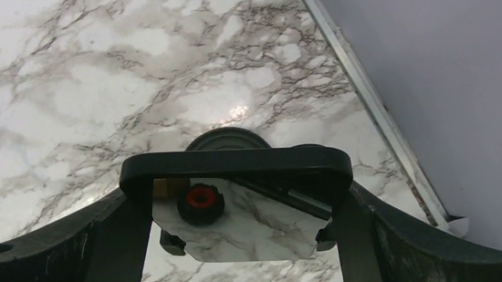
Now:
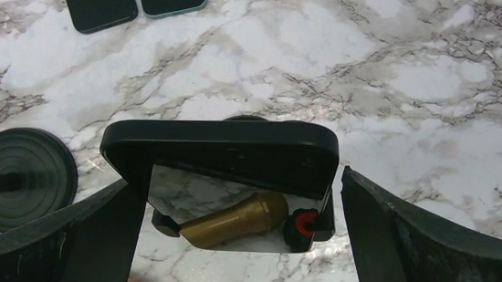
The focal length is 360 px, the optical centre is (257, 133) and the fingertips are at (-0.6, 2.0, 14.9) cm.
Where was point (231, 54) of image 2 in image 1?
[13, 145]
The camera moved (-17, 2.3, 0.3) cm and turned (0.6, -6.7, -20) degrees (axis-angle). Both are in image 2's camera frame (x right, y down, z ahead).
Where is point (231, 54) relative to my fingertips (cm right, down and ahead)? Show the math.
Match in image 1: (13, 145)
Lens distortion: small
Without the rotation = (13, 145) rotated by (-0.6, 6.7, 20) degrees = (79, 76)
Disparity in x = 79 − 231 = -152 px
Pixels from centre = 79 − 257 = -178 px
Depth = (focal length × move right − pixels from centre × move ahead) / disparity = (360 × (-17) − (-178) × 0.3) / (-152) = (-6120 − (-53.4)) / (-152) = -6066.6 / (-152) = 39.9 cm
Right of the camera = (x − centre x) × depth / focal length = (231 − 257) × 39.9 / 360 = -2.9 cm
Down from the camera = (y − centre y) × depth / focal length = (54 − 133) × 39.9 / 360 = -8.8 cm
From the fingertips = (right, down, depth) − fingertips = (-2.9, -8.8, 39.9) − (-0.6, 2.0, 14.9) = (-2.3, -10.8, 25.0) cm
Would the fingertips close on that exact spot? no
